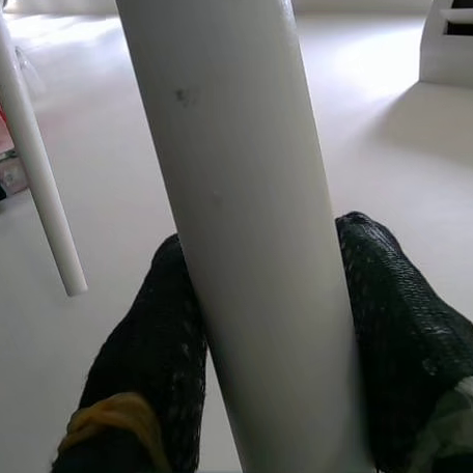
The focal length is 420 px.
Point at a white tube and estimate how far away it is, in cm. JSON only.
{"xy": [239, 192], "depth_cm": 6.2}
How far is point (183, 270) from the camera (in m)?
0.07
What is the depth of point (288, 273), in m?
0.06
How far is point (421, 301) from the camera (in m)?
0.06
